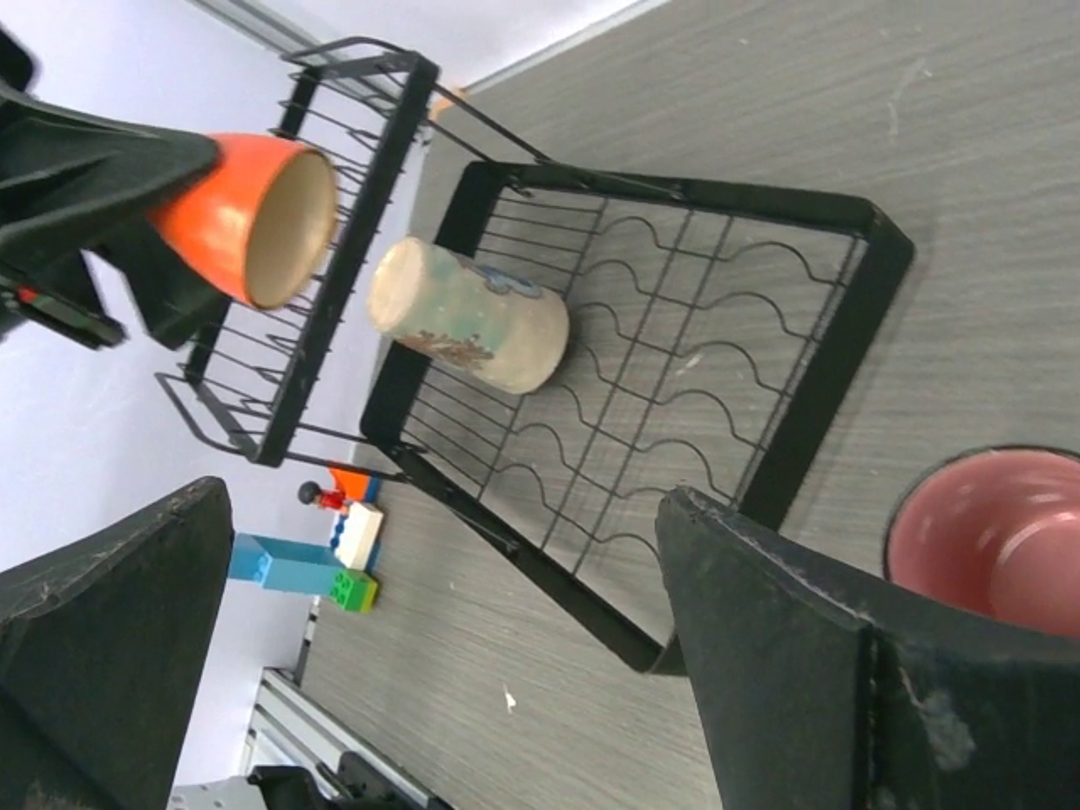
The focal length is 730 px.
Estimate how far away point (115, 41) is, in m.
0.745
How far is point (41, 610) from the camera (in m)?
0.083
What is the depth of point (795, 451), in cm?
39.6
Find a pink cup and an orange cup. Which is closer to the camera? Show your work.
Pink cup: at (1035, 540), depth ≈ 33.2 cm
Orange cup: at (248, 226), depth ≈ 25.0 cm
Compare the depths: 25.0 < 33.2
Closer to the camera: orange cup
